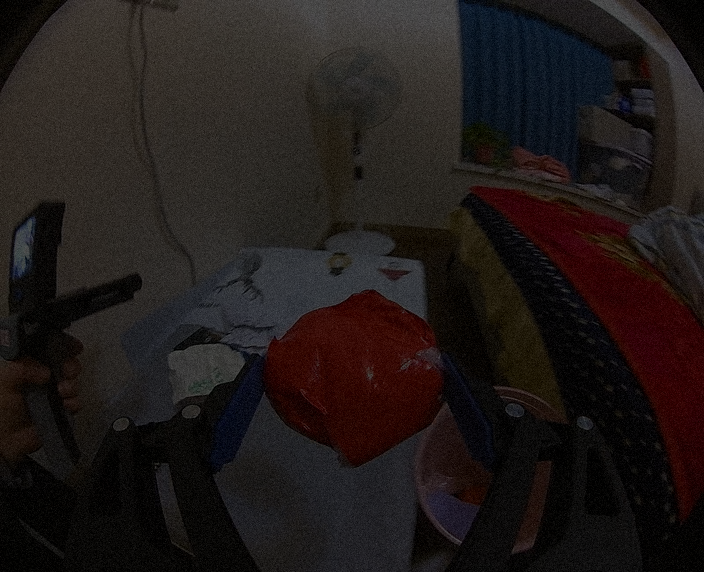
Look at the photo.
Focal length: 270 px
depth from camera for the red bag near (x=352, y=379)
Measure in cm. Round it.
10 centimeters
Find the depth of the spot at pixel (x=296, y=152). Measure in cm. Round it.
103 centimeters
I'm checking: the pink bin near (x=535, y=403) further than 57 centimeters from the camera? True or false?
false
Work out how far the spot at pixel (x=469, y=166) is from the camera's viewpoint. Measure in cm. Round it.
139 centimeters
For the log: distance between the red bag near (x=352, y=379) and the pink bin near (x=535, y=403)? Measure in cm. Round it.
38 centimeters
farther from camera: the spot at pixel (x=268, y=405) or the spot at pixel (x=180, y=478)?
the spot at pixel (x=268, y=405)
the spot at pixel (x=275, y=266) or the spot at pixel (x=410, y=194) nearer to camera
the spot at pixel (x=275, y=266)
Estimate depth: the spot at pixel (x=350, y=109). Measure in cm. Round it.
109 centimeters
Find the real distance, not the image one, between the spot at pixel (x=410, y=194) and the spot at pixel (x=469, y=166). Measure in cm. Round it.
41 centimeters
